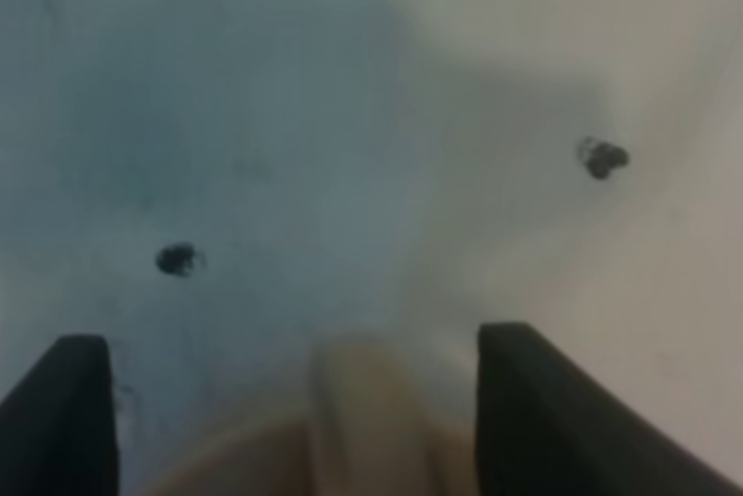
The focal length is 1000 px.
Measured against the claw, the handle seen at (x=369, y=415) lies right.
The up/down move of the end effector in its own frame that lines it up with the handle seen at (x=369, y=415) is 3.7 cm down.
